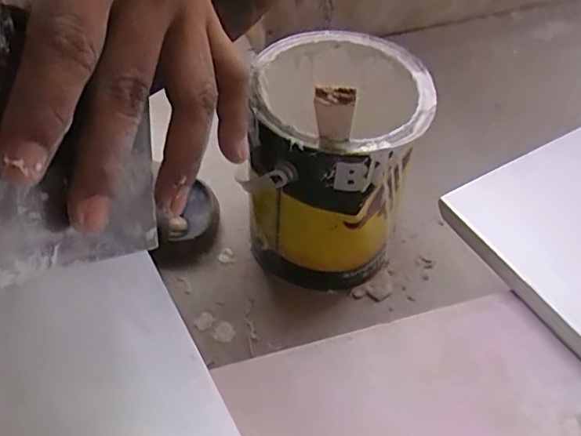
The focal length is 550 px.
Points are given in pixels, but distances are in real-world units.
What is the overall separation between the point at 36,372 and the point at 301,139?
9.57 inches

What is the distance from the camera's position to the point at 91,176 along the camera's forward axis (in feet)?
0.663

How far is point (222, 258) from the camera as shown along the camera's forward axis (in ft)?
1.973

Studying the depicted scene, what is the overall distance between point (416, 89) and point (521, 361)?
0.239m

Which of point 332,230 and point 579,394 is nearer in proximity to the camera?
point 579,394

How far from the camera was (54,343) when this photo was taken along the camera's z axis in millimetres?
357

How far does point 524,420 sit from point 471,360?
4.8cm

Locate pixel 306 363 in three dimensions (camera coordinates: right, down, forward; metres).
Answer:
(0.011, 0.099, 0.376)

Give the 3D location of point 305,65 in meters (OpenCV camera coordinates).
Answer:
(0.014, -0.148, 0.537)

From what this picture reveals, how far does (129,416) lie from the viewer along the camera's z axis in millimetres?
322

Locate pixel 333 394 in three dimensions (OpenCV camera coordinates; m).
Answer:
(0.028, 0.116, 0.363)

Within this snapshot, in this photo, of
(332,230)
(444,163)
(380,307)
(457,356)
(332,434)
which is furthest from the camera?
(444,163)

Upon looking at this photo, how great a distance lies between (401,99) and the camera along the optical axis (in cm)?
49.2

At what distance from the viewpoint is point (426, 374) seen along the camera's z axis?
1.226 feet

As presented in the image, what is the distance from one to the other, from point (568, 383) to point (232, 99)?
0.977 feet

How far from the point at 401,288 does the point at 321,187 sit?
0.603 ft

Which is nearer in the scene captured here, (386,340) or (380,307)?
(386,340)

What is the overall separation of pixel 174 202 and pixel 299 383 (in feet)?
0.611

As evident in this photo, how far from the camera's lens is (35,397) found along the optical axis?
329 millimetres

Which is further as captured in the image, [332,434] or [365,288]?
[365,288]

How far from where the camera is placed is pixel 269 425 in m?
0.341

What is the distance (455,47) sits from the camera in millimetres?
921

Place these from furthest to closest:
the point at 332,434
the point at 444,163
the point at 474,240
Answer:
the point at 444,163, the point at 474,240, the point at 332,434
